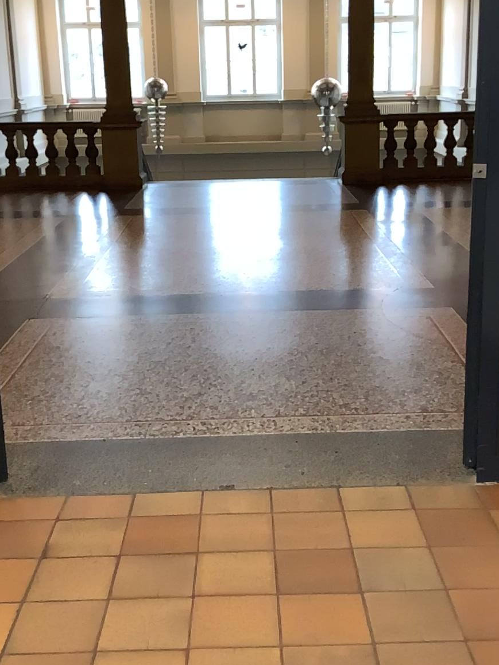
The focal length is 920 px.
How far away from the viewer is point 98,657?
2.49 m

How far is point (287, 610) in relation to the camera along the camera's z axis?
2.68 metres

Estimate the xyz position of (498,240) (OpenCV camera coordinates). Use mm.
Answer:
(913, -336, 3328)

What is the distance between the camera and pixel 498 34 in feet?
9.85

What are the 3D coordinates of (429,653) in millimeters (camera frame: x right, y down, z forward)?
(479, 852, 2466)

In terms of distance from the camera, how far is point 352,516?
3220 mm

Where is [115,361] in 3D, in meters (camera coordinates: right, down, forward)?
(-0.71, 0.15, 4.88)

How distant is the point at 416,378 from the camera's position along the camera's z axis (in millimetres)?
4565

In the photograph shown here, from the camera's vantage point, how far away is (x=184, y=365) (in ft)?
15.7

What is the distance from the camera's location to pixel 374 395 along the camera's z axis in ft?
14.3

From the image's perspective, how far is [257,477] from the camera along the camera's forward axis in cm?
354

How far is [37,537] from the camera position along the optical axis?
10.2 feet
